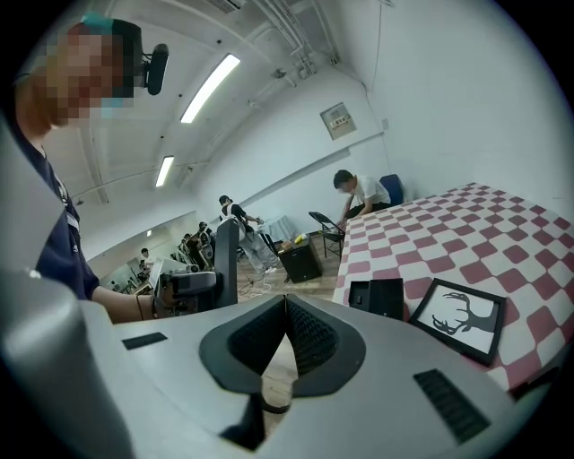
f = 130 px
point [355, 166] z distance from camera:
2089 mm
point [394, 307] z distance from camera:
196 mm
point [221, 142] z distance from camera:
2895 mm
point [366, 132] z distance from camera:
1750 mm
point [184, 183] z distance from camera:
3824 mm
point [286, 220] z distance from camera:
2892 mm
